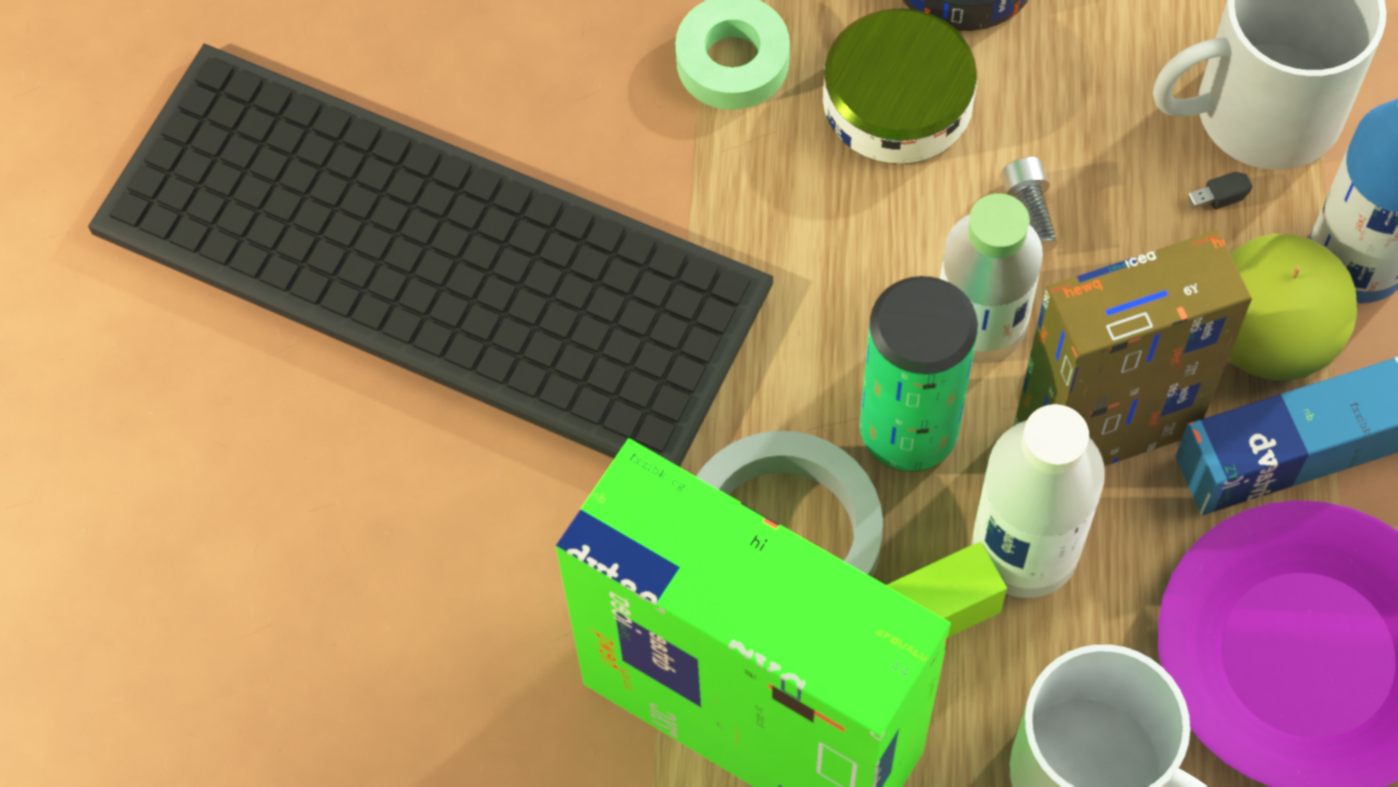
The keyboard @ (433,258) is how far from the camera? Approximately 4.6 feet.
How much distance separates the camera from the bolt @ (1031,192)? Approximately 4.6 feet.
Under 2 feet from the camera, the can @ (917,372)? No.
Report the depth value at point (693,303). Approximately 4.5 feet.
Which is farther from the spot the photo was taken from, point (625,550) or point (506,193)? Point (506,193).
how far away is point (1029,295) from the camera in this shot Approximately 4.4 feet.
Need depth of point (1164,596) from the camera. Approximately 4.3 feet.
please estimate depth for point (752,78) Approximately 4.7 feet.
